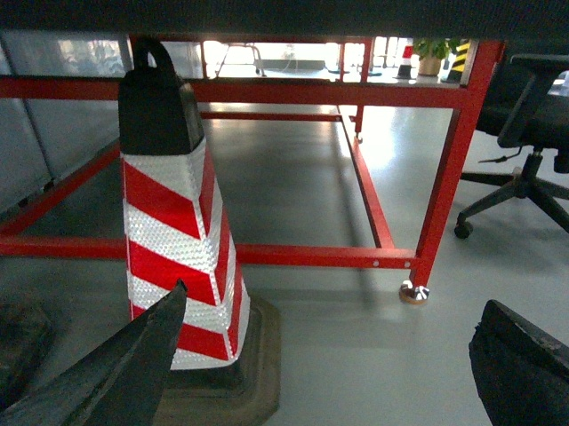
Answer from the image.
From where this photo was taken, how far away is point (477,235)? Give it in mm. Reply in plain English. Estimated at 1216 mm.
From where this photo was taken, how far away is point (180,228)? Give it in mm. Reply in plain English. Estimated at 543 mm.
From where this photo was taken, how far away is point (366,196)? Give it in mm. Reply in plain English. Estimated at 1146 mm.
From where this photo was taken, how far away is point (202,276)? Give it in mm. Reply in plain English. Estimated at 581 mm.
